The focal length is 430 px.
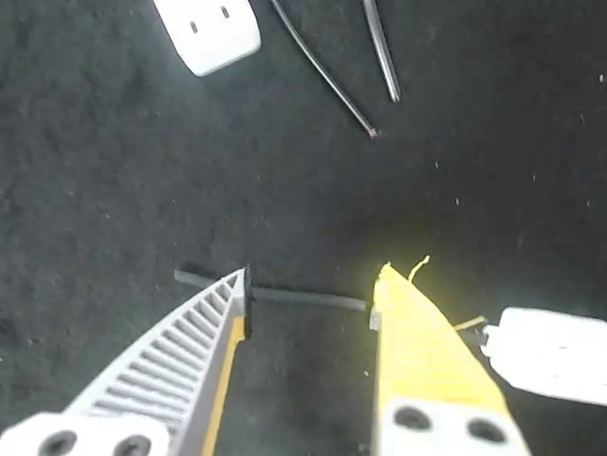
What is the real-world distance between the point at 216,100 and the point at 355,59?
0.056 metres

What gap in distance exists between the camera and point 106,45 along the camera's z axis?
16.6 cm

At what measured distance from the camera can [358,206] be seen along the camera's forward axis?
17.4 cm

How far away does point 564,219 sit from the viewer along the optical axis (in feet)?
0.575

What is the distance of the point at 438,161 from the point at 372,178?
1.06 inches

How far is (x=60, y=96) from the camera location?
168mm

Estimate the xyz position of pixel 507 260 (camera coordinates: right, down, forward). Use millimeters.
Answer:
(88, 16, 177)

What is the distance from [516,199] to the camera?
0.174 m

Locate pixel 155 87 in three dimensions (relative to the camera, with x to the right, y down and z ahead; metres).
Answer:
(-0.053, -0.052, 0.168)

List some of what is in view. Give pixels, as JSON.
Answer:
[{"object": "black cable", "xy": [303, 299]}]

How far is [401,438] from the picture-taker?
7.0 cm

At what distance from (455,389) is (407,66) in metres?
0.127

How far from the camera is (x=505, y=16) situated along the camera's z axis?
167mm

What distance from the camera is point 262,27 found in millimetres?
167

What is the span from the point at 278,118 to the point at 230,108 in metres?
0.019
